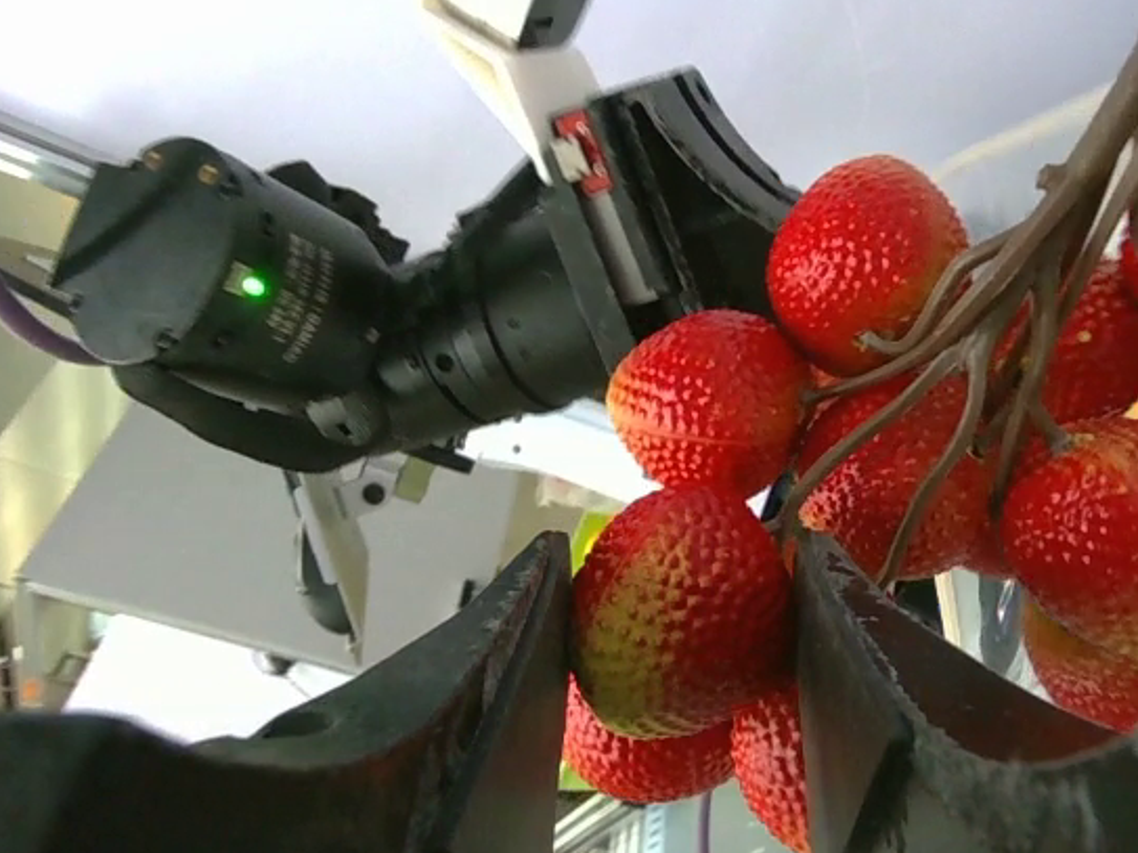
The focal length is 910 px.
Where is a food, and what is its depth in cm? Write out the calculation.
Position in the image: (684, 587)
Edges: (681, 489), (681, 734)
Apparent size = 734 − 489 = 245 px
Actual size ≈ 3.5 cm
Depth = focal length × actual size / apparent size = 910 × 3.5 / 245 = 13.0 cm
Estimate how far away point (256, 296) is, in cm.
20.9
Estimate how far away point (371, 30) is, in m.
0.633
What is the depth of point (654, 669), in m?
0.124
